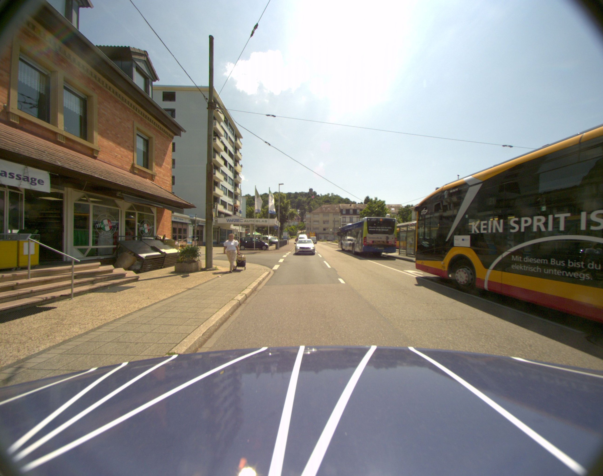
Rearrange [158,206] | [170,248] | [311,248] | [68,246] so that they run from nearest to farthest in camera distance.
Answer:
[68,246] → [158,206] → [170,248] → [311,248]

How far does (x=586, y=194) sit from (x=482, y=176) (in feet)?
5.70

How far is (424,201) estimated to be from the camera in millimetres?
7737

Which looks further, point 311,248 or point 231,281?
point 311,248

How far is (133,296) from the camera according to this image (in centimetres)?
558

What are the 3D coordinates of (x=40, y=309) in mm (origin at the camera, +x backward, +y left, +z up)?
(-4276, 5289, -1386)

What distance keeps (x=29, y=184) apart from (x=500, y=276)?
1062cm

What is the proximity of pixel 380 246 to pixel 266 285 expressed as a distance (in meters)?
11.0

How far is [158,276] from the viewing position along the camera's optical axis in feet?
27.5

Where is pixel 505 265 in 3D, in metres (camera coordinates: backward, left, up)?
(-4.54, -4.34, -0.54)

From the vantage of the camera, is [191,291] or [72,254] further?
[72,254]

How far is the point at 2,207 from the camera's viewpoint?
5.12 meters

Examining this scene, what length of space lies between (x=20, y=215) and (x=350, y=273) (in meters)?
10.5

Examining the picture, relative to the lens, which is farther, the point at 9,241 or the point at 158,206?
the point at 158,206

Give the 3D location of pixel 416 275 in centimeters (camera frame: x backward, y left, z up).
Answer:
(-905, -486, -151)

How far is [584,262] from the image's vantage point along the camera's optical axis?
10.8 feet

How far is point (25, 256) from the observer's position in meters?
4.61

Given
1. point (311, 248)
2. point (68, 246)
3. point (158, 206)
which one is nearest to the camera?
point (68, 246)

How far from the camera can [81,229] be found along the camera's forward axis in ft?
27.9

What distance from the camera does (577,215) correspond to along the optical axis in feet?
17.3

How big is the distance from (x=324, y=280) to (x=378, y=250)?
9148 mm

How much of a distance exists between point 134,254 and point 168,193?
4780mm

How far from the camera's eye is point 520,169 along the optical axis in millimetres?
4342
